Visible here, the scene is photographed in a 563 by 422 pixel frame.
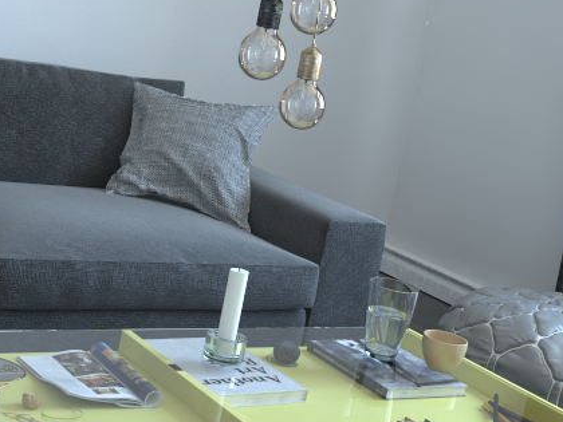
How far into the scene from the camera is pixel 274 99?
445 cm

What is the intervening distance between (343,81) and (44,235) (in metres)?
2.04

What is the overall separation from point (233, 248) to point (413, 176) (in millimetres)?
1837

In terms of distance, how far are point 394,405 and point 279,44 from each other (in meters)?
9.50

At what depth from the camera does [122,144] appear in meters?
3.61

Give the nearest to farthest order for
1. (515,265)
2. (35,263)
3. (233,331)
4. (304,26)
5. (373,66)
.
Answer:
(304,26) < (233,331) < (35,263) < (515,265) < (373,66)

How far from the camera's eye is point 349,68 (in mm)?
4615

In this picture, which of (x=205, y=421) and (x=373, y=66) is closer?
(x=373, y=66)

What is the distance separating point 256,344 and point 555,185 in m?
8.08

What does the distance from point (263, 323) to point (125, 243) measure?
475 mm

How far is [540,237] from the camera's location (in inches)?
169

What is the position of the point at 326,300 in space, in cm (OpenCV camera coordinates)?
(12, 24, 329)

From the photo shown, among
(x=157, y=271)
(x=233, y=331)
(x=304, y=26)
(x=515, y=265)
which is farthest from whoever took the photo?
(x=515, y=265)

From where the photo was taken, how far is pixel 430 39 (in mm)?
4771

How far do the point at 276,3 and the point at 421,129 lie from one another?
3072 millimetres

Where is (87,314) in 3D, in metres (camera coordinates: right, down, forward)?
(-0.47, 0.25, 2.86)

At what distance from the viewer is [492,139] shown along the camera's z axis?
177 inches

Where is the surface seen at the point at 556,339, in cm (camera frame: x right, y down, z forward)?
(70, 32, 310)

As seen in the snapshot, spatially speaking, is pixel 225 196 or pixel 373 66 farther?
pixel 373 66

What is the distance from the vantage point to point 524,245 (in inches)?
172

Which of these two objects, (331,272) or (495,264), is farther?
(495,264)

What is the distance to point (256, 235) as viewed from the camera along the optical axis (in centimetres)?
348

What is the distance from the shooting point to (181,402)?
1121 centimetres
